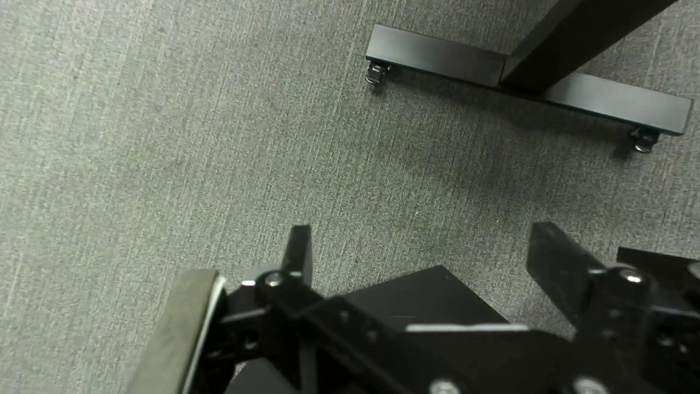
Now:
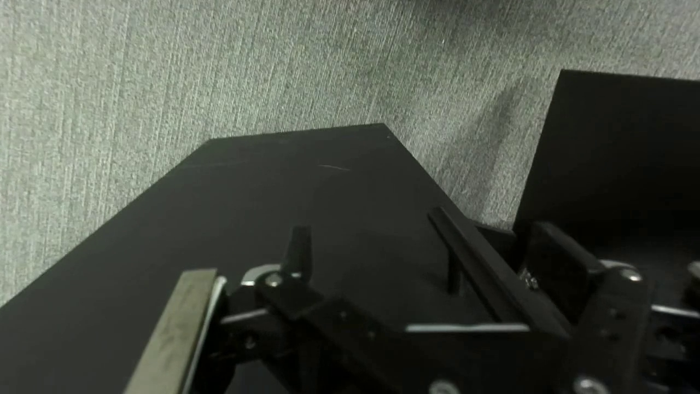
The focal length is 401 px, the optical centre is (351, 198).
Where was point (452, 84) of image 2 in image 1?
[511, 258]
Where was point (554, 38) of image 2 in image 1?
[605, 215]
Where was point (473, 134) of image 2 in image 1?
[538, 306]
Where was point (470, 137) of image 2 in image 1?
[536, 308]
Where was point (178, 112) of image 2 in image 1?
hidden
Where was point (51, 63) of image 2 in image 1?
[163, 244]
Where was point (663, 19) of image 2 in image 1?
out of view
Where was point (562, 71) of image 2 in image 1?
[619, 248]
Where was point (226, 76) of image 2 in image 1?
hidden
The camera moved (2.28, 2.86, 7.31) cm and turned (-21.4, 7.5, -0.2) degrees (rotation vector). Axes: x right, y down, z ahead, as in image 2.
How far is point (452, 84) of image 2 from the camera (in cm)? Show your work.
In image 1: (511, 258)
Lens distortion: small
With the camera's turn undone = (511, 258) rotated by (21.4, -7.5, 0.2) degrees = (454, 107)
Disparity in y = 107 - 84 = 23 px
Pixels from centre = 107 - 198 = -91 px
Depth = (focal length * move down - pixels from centre * move ahead) / disparity = (401 * 2.86 - (-91) * 7.31) / 23 = (1146.86 - (-665.21)) / 23 = 1812.07 / 23 = 78.8 cm
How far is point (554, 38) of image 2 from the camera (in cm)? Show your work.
In image 1: (605, 215)
Lens distortion: small
With the camera's turn undone = (605, 215) rotated by (21.4, -7.5, 0.2) degrees = (548, 65)
Disparity in y = 65 - 38 = 27 px
Pixels from centre = 65 - 198 = -133 px
Depth = (focal length * move down - pixels from centre * move ahead) / disparity = (401 * 2.86 - (-133) * 7.31) / 27 = (1146.86 - (-972.23)) / 27 = 2119.09 / 27 = 78.5 cm
